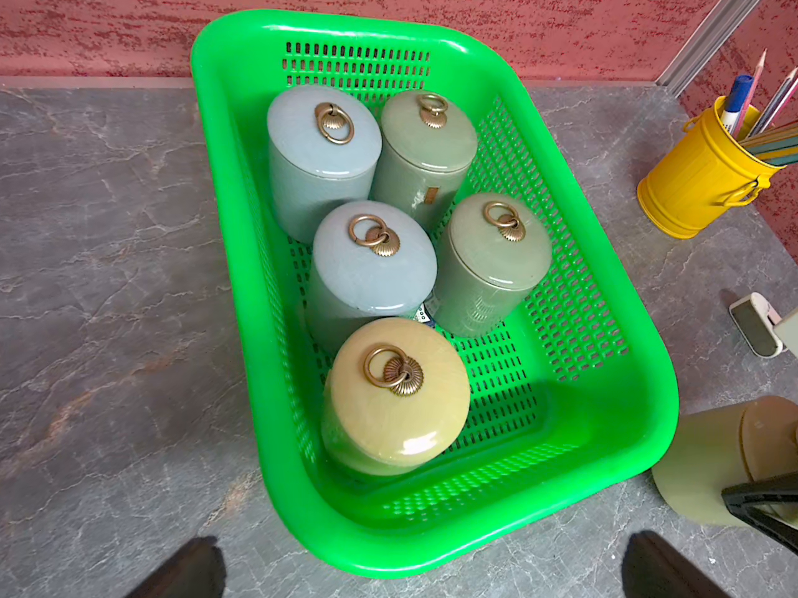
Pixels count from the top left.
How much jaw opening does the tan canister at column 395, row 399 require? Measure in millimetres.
80 mm
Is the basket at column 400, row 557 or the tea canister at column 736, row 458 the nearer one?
the basket
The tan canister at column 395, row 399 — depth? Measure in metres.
0.218 m
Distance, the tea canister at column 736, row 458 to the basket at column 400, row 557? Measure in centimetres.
23.4 cm
